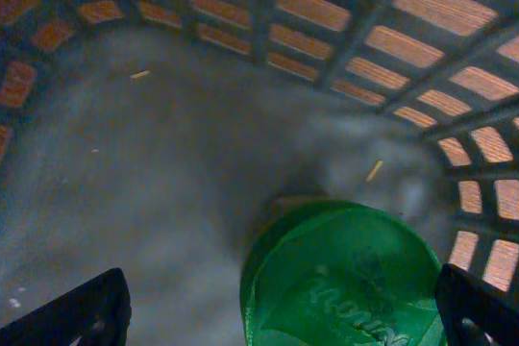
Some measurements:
How big is the sideways gap from the hand to the green-lidded jar, and which way?
Answer:
right 0.7 inches
camera to the green-lidded jar distance pls
1. 9.1 inches
2. 5.8 inches
3. 14.2 inches
4. 3.7 inches
Answer:
4.
